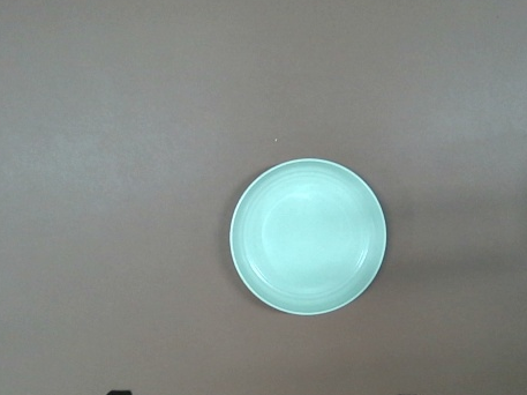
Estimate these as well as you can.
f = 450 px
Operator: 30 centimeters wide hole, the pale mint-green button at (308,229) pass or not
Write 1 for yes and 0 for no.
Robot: 1
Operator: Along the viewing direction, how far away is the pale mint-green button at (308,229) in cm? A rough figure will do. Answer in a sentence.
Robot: The image puts the pale mint-green button at (308,229) at a depth of 54 centimeters.
